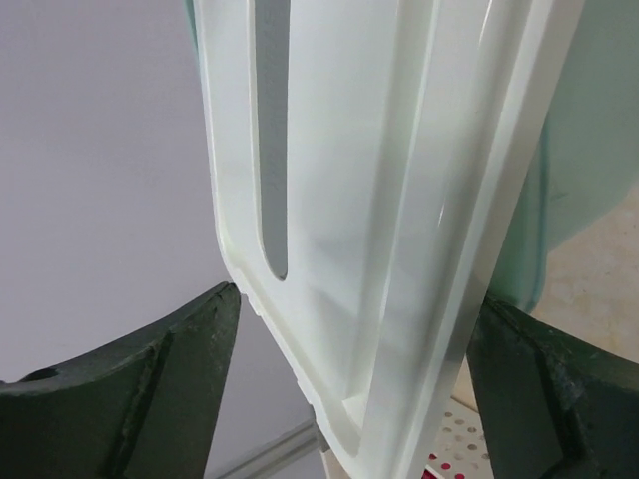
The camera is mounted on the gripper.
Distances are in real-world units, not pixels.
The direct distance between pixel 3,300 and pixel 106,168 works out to 7.1 inches.
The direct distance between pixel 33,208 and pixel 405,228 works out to 20.1 inches.
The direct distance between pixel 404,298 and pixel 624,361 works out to 2.0 inches.
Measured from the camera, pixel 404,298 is 4.5 inches away.
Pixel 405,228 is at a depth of 4.2 inches.
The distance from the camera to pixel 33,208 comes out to 19.3 inches.
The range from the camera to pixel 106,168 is 20.4 inches.
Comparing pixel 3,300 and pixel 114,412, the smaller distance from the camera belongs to pixel 114,412.
